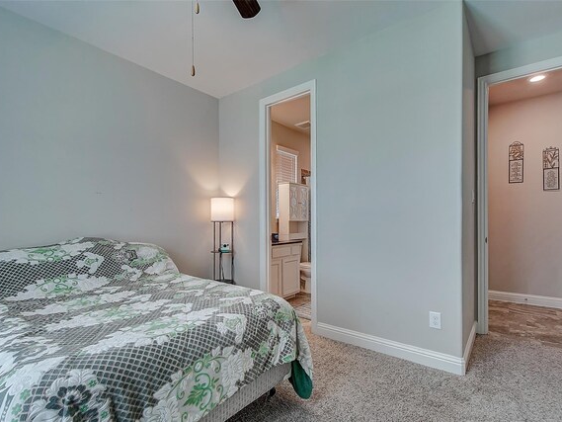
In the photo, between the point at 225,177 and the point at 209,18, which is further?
the point at 225,177

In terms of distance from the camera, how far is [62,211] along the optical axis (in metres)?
2.25

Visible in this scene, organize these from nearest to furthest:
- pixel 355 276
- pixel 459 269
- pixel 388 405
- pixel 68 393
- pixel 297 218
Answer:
pixel 68 393
pixel 388 405
pixel 459 269
pixel 355 276
pixel 297 218

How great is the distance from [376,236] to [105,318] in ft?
6.32

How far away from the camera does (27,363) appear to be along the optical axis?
0.89m

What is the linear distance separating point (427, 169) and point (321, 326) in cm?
160

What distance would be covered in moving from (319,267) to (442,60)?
185 cm

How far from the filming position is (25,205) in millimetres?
2069

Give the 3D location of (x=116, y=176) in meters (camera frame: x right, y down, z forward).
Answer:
(-1.49, -0.31, 2.59)

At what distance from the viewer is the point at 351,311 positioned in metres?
2.52

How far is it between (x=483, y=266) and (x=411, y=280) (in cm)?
102

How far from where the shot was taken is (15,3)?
1.98m

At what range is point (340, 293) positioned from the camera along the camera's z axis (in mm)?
2587

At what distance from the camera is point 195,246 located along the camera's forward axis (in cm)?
327

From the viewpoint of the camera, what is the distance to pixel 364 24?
229 cm

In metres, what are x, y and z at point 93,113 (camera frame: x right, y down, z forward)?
(-1.61, -0.84, 2.45)

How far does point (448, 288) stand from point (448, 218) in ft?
1.56

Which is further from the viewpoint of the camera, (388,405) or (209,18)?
(209,18)

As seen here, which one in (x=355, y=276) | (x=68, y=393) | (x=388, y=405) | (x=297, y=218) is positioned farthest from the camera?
(x=297, y=218)

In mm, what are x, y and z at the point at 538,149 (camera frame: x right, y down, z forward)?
(3106, -740, 3658)

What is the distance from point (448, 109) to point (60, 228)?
3010 mm

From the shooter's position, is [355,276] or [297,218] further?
[297,218]

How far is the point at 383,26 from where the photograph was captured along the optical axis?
7.60ft
